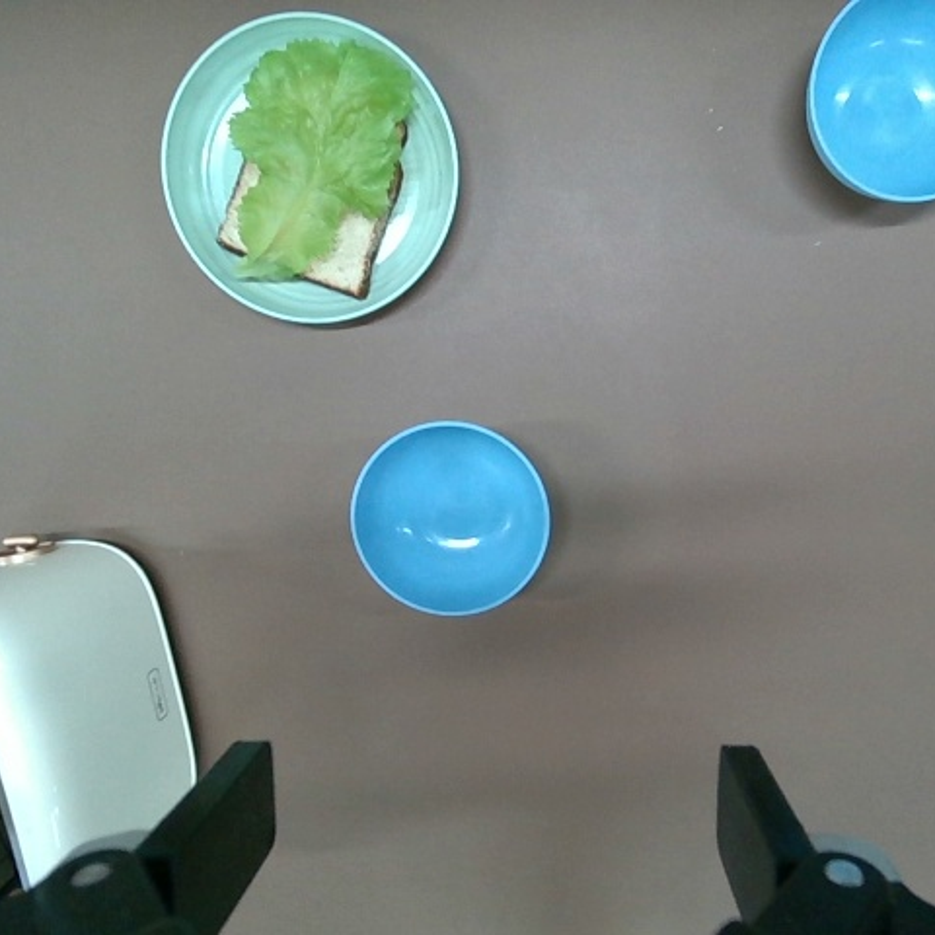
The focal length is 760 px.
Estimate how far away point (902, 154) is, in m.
0.510
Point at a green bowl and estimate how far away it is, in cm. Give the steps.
Location: (201, 164)
Opposite edges: (200, 59), (419, 278)
Apparent size = √((419 - 200)² + (278 - 59)²) = 310 px
Actual size ≈ 20.1 cm
Distance from the camera = focal length × actual size / apparent size = 760 × 20.1 / 310 = 49.3 cm
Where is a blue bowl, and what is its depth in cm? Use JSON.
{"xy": [916, 96], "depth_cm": 50.4}
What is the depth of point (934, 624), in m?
0.573
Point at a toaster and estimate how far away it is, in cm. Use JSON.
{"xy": [55, 729], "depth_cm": 43.8}
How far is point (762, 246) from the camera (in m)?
0.530
